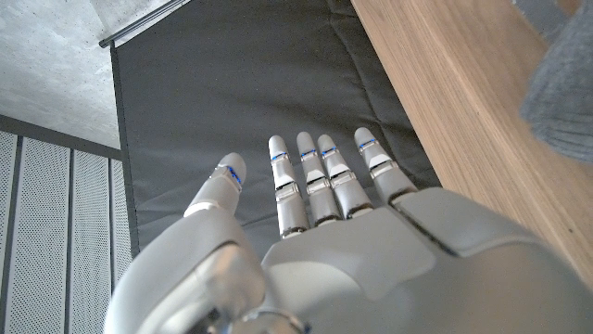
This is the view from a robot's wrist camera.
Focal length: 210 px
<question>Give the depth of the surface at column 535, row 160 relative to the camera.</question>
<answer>0.189 m</answer>
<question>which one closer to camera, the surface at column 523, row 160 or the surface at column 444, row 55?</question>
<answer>The surface at column 523, row 160</answer>
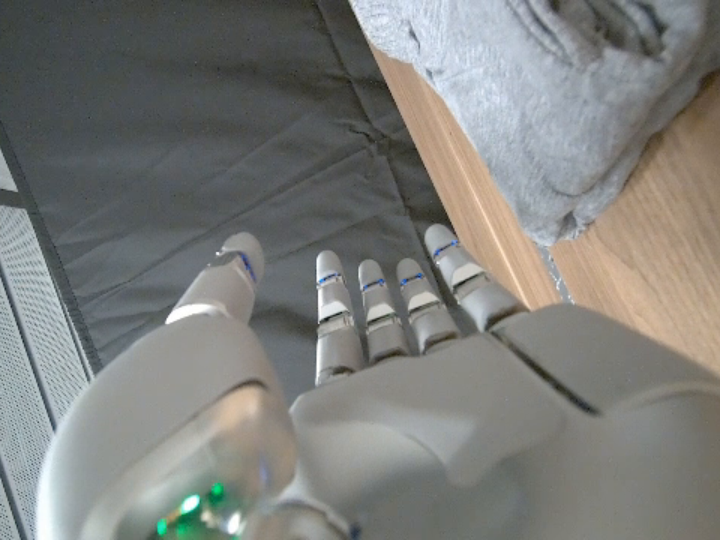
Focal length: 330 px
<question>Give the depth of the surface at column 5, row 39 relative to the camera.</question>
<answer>0.691 m</answer>
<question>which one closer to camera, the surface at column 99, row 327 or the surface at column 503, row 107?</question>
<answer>The surface at column 503, row 107</answer>
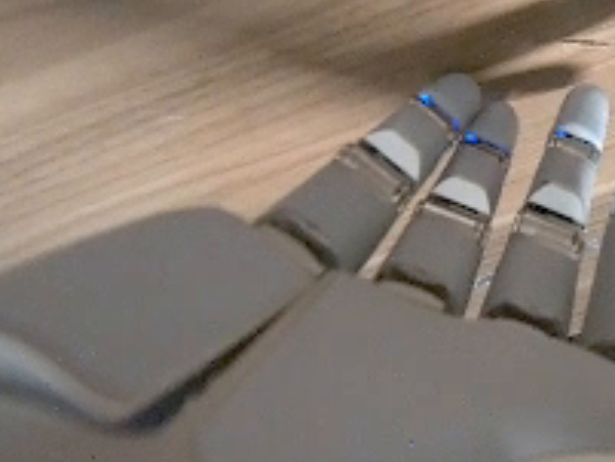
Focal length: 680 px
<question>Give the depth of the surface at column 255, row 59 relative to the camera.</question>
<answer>0.179 m</answer>
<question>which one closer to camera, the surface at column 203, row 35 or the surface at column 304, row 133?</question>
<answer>The surface at column 203, row 35</answer>
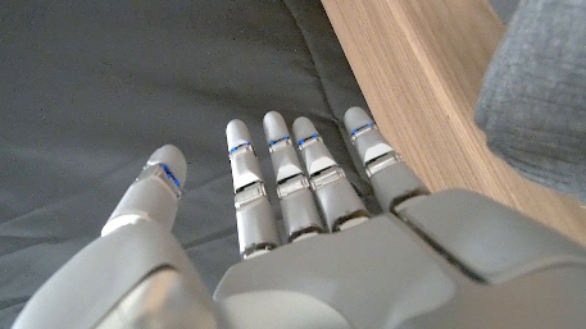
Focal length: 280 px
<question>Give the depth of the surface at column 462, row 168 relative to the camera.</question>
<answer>0.275 m</answer>
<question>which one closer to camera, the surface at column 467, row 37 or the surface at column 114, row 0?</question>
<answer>The surface at column 467, row 37</answer>
